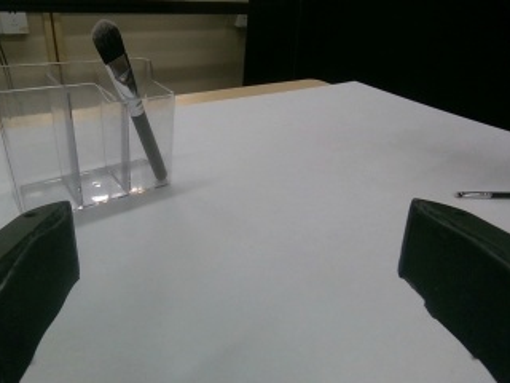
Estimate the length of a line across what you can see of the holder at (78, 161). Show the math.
Real size ≈ 12.5 cm
Edges: (2, 139), (173, 129)
Size in the image = √((173 − 2)² + (139 − 129)²) = 171 px
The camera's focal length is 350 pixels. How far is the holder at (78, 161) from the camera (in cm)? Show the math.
Distance from the camera = focal length × real size ÷ size in the image = 350 × 12.5 ÷ 171 = 25.6 cm
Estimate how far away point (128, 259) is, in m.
0.24
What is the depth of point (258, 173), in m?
0.35
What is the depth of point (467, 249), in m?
0.07
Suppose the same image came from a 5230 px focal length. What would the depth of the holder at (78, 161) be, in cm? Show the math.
Distance from the camera = focal length × real size ÷ size in the image = 5230 × 12.5 ÷ 171 = 382.3 cm
